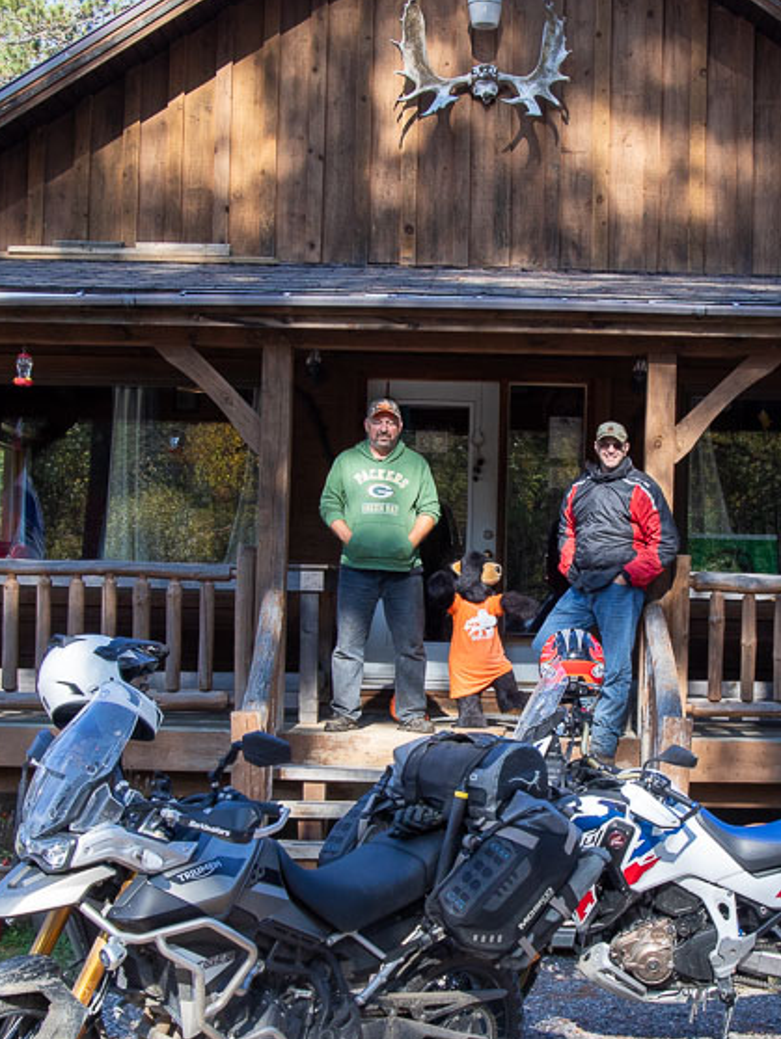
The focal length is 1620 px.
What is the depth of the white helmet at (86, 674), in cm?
441.8
